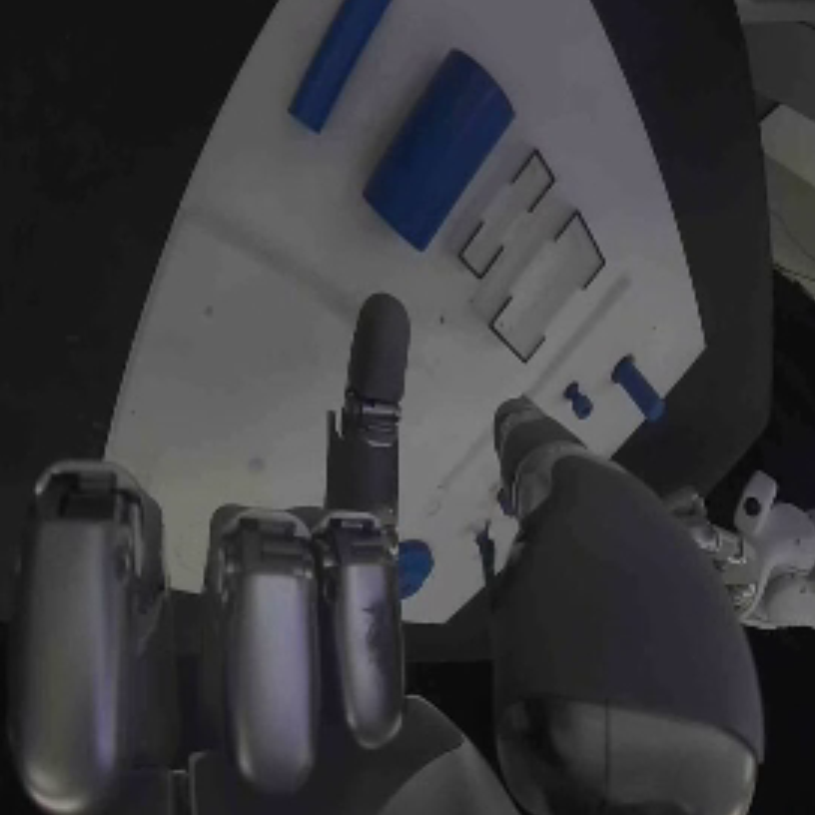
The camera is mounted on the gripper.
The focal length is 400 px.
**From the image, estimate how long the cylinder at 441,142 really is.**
About 6.0 centimetres.

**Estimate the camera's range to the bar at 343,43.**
About 10.8 centimetres.

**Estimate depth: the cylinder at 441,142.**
About 12.9 centimetres.

